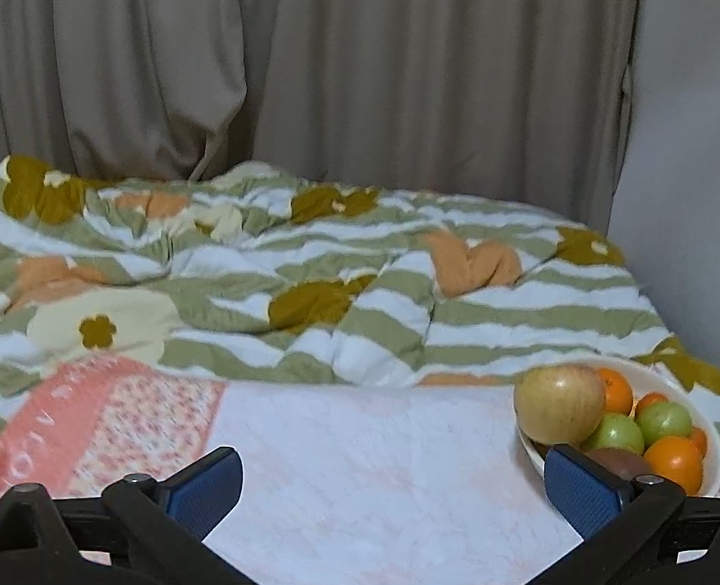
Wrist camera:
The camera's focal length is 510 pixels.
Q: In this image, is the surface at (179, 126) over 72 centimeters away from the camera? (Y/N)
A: Y
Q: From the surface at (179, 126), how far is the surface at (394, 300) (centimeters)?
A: Approximately 89.1 centimeters.
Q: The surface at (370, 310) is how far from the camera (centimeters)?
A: Its depth is about 82.2 centimeters.
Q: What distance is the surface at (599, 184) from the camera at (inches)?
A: The surface at (599, 184) sits about 54.9 inches away.
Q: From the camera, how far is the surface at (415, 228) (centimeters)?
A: I'd say 115.6 centimeters.
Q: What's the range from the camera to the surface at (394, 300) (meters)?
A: The camera is 0.858 meters from the surface at (394, 300).
